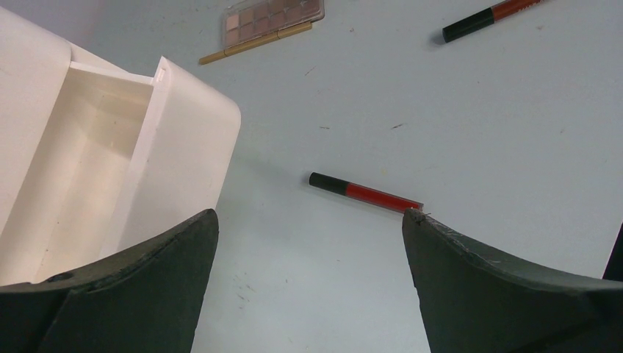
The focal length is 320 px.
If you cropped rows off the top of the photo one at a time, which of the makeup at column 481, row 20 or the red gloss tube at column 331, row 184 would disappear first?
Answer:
The makeup
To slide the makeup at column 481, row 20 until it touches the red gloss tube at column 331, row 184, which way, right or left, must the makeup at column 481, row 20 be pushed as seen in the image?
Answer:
Left
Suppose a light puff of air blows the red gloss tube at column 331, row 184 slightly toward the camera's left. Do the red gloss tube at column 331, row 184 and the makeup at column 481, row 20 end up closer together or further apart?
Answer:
Further apart
